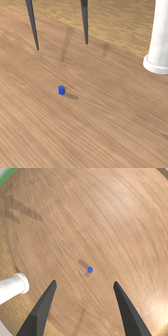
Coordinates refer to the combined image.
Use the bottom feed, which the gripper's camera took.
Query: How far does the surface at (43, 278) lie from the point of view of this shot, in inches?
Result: Around 10.1 inches.
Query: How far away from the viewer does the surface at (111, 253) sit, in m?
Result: Around 0.239 metres.
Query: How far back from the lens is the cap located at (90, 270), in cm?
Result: Around 22.6 centimetres.
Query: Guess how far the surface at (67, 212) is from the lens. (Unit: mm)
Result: Around 255 millimetres.
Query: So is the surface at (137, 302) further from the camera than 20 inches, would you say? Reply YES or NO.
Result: NO.
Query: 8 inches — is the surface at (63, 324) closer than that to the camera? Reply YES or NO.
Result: NO.
